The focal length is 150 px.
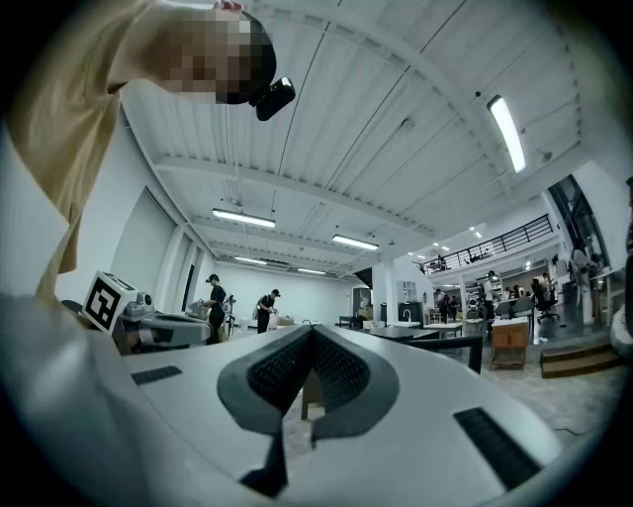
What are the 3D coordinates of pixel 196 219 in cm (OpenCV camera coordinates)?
(-288.1, -73.9, 289.4)

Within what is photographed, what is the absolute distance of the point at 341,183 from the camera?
79.45 inches

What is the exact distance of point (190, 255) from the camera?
3.44 m

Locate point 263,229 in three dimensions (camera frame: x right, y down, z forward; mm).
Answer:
(-1316, -513, 3417)

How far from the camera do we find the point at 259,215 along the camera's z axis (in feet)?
9.48

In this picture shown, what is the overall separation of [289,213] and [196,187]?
5.851 ft

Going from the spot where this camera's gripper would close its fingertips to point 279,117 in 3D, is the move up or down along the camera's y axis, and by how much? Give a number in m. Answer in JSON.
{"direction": "up", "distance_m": 1.388}

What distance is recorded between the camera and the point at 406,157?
148.5cm

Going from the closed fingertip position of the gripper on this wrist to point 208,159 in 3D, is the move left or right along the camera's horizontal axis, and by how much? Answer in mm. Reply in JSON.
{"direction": "left", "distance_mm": 1519}

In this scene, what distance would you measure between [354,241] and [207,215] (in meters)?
3.33

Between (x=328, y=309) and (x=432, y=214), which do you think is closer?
(x=432, y=214)

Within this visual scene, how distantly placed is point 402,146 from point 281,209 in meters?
2.15

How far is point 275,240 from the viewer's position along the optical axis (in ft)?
11.58

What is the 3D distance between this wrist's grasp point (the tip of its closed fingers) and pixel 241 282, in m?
4.96

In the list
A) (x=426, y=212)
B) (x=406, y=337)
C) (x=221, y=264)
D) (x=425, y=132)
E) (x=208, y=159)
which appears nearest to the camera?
(x=406, y=337)

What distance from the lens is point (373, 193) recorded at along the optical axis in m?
2.15

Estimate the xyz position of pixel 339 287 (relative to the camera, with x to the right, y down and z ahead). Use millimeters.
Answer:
(696, 1221, 4804)

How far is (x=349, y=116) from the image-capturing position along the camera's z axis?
115.5cm

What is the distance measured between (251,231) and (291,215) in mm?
1199

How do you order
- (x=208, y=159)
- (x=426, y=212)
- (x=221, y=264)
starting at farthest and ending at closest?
(x=221, y=264)
(x=426, y=212)
(x=208, y=159)

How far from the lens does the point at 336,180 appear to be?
6.479 ft

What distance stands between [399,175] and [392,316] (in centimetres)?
330.8

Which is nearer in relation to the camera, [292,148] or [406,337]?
[406,337]

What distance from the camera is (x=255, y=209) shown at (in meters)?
2.69

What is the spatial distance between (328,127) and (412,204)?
1.87 m

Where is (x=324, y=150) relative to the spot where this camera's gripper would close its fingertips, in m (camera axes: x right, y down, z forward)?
(0.080, -1.224, 1.433)

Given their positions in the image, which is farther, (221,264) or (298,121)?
(221,264)
